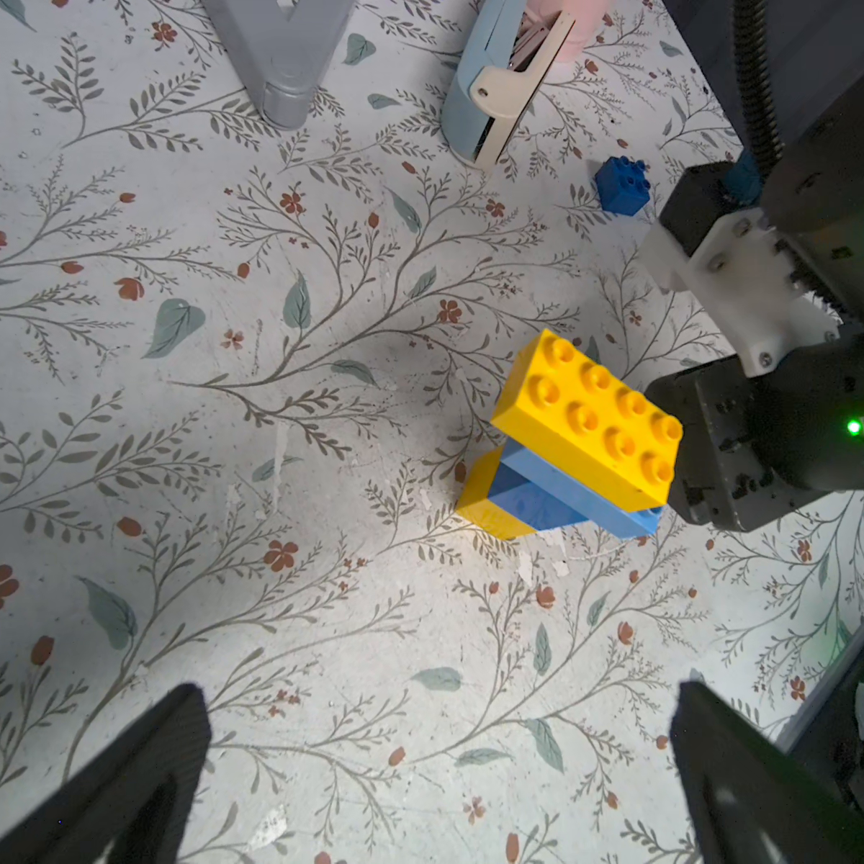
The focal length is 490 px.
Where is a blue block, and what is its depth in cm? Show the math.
Position in the image: (549, 478)
Endpoints: (501, 459), (656, 530)
Size in the image = sqrt((656 - 501)**2 + (530 - 459)**2) = 170 px
Actual size ~ 6.3 cm
Distance = focal length * actual size / size in the image = 490 * 6.3 / 170 = 18.2 cm
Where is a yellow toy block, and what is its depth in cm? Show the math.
Position in the image: (569, 412)
Endpoints: (563, 471), (621, 383)
Size in the image = sqrt((621 - 563)**2 + (471 - 383)**2) = 105 px
Actual size ~ 3.5 cm
Distance = focal length * actual size / size in the image = 490 * 3.5 / 105 = 16.3 cm
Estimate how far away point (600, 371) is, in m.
0.17
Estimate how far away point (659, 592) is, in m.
0.30
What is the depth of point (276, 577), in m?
0.22
